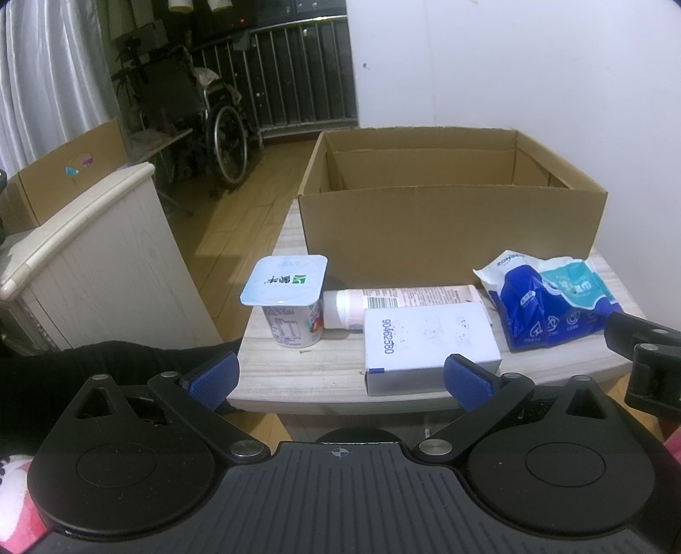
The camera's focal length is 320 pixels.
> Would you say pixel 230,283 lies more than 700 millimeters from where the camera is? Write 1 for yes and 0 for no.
1
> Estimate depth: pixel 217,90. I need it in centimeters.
Roughly 148.4 centimeters.
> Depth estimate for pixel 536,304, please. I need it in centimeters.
Its depth is about 20.7 centimeters.
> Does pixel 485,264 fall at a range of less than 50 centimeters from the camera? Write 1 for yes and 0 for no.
1
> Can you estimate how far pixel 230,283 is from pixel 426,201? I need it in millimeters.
That's roughly 981 millimeters.
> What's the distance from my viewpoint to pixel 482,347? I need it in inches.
It's about 7.8 inches away.
